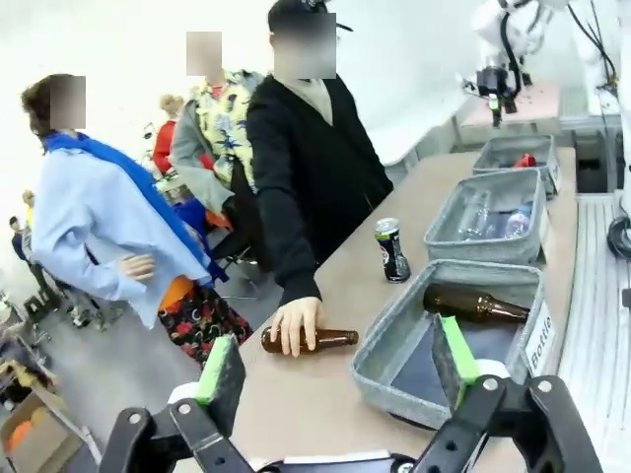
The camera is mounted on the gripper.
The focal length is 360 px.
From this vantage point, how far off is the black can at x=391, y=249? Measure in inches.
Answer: 28.0 inches
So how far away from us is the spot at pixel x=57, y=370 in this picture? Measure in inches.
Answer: 90.8 inches
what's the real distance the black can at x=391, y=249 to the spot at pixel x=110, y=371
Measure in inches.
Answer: 88.0 inches
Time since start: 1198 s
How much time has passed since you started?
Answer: 1198 seconds have passed since the start.
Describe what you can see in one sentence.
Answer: A person in dark clothing has a hand on a brown bottle on a table with a can and a row of grey bins, while other figures stand behind and a gripper shows at the bottom.
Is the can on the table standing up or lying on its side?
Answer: Standing upright
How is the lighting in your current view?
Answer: Bright
